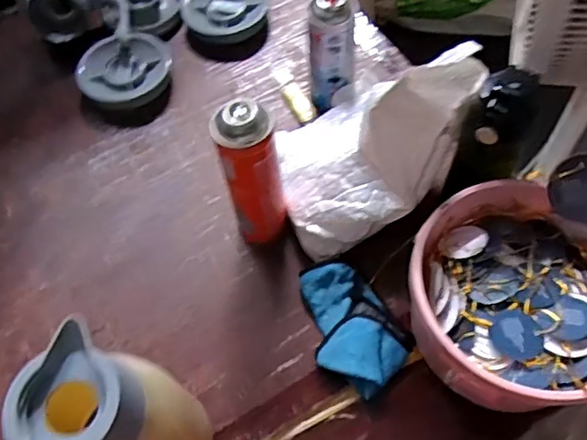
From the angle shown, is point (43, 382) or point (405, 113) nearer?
point (43, 382)

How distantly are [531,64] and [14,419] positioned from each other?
631 millimetres

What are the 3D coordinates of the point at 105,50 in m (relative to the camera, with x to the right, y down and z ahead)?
(-0.292, -0.264, 0.871)

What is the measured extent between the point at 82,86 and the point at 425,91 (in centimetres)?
54.8

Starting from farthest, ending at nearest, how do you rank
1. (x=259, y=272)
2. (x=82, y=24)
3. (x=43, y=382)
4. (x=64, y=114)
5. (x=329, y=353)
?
(x=82, y=24) → (x=64, y=114) → (x=259, y=272) → (x=329, y=353) → (x=43, y=382)

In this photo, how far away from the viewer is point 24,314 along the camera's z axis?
0.688 m

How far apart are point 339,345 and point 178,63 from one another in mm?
521

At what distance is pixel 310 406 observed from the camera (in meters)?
0.627

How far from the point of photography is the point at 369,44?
2.978 ft

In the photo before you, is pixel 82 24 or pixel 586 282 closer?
pixel 586 282

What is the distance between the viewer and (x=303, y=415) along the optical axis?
2.040 ft

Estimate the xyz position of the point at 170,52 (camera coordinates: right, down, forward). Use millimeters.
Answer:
(-196, -266, 893)

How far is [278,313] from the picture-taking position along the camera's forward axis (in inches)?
26.95

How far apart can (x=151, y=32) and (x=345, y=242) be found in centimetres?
48.3

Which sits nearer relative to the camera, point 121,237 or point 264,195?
point 264,195

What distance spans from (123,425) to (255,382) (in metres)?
0.243

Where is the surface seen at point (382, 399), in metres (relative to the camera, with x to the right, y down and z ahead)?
(0.100, 0.200, 0.634)

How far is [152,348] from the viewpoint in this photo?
2.177 feet

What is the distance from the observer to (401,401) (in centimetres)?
63.1

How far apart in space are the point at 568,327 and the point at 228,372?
36.0 centimetres

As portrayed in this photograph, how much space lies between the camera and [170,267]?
72.2 cm

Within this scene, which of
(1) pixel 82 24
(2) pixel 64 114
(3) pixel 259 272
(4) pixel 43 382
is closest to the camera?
(4) pixel 43 382

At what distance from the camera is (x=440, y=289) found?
0.574 meters
